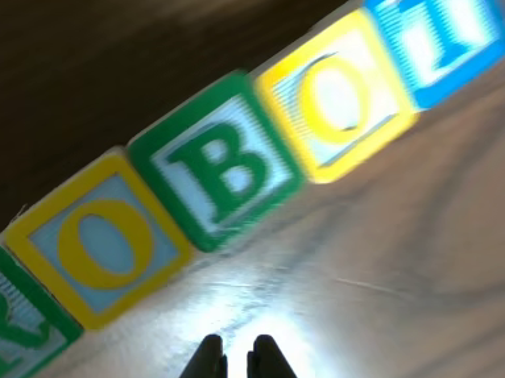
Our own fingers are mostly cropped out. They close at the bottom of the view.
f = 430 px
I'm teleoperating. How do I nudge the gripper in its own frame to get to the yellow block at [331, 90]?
Right 2.3 centimeters, up 5.4 centimeters, forward 2.7 centimeters.

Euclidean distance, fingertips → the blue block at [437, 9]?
Approx. 9.3 centimeters.

